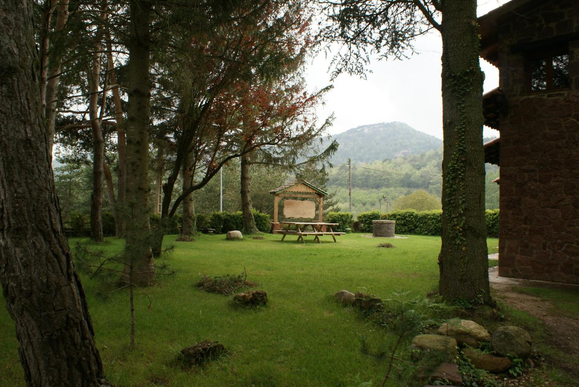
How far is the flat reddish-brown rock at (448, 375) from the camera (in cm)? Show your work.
Edge pixels: (431, 375), (461, 375)
Real size ≈ 23.2 cm
Apparent size = 461 - 431 = 30 px
Focal length ≈ 340 px
Depth = focal length · real size / apparent size = 340 · 23.2 / 30 = 262.9 cm
